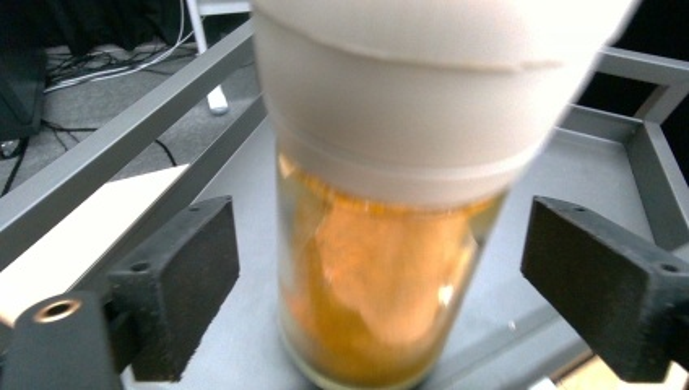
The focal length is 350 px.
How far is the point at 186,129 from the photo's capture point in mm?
1393

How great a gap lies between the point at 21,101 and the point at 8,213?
4.216ft

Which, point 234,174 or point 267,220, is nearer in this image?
point 267,220

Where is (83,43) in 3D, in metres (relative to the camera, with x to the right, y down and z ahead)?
(-1.113, -0.651, 1.492)

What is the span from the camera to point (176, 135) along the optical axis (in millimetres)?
1364

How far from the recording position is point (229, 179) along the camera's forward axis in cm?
32.0

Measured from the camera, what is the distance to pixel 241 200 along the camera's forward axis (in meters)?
0.304

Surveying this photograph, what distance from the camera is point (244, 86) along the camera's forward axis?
163.8 centimetres

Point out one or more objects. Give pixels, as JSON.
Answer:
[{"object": "jar", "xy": [382, 268]}]

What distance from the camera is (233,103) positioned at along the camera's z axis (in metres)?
1.524

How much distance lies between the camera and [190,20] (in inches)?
64.26

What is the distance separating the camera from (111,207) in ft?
1.197

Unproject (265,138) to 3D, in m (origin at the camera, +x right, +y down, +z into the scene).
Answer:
(-0.081, -0.058, 0.363)

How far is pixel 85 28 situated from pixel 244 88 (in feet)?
2.233

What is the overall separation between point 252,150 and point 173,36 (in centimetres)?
165.2

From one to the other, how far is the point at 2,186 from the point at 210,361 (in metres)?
1.253

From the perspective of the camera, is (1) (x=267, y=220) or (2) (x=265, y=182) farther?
(2) (x=265, y=182)
